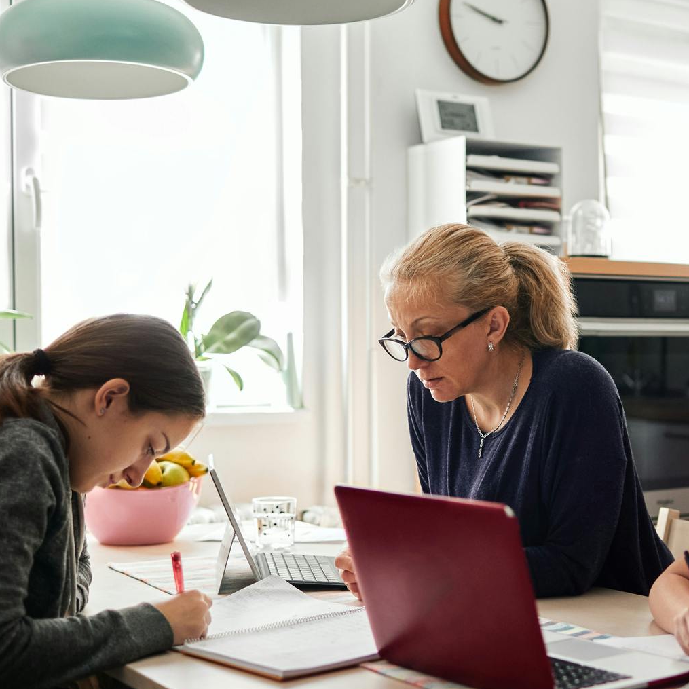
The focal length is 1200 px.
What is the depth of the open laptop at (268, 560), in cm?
195.5
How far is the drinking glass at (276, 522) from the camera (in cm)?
221.1
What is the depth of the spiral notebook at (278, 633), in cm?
152.9
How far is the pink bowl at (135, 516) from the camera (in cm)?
235.2
